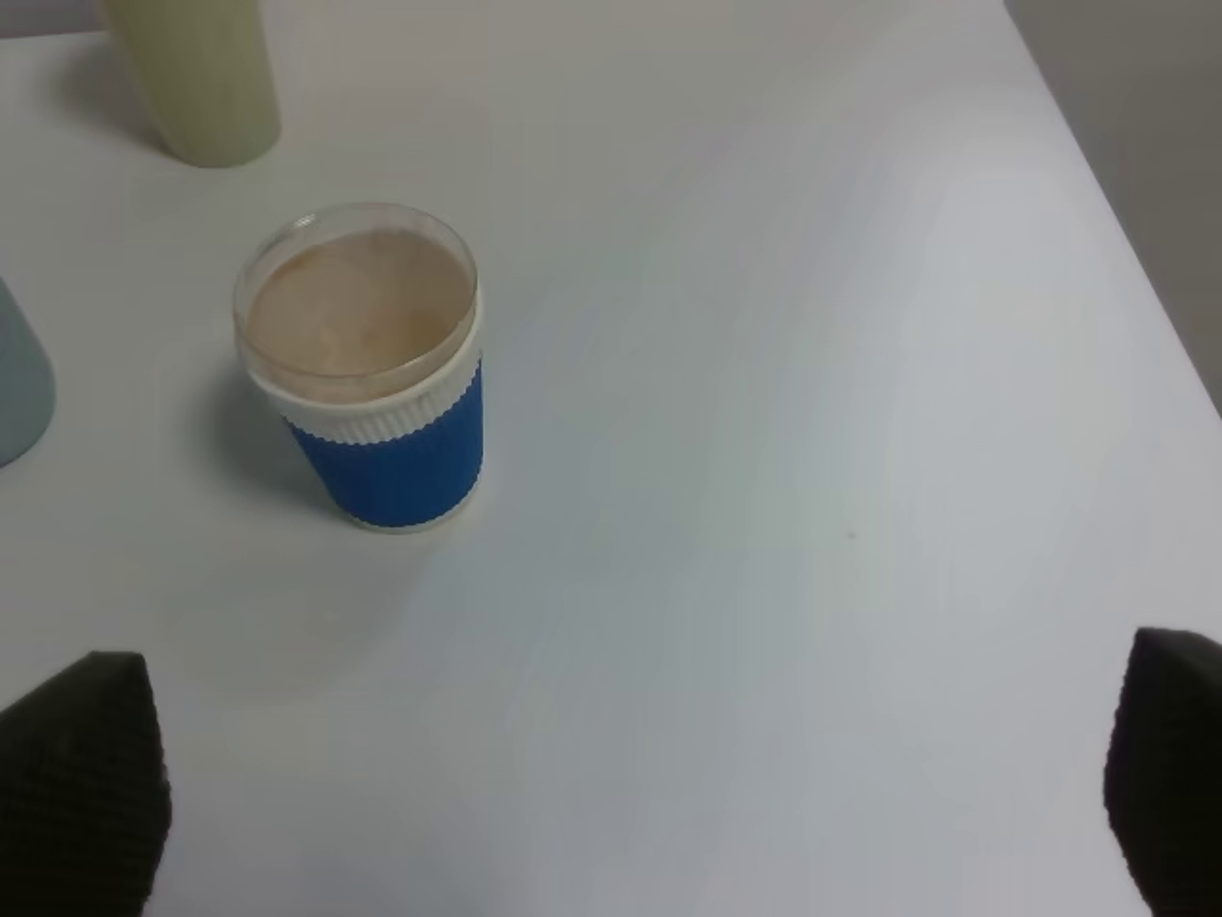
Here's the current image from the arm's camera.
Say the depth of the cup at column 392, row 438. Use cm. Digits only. 34.4
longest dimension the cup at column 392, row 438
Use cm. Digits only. 10.6
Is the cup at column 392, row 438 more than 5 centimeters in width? Yes.
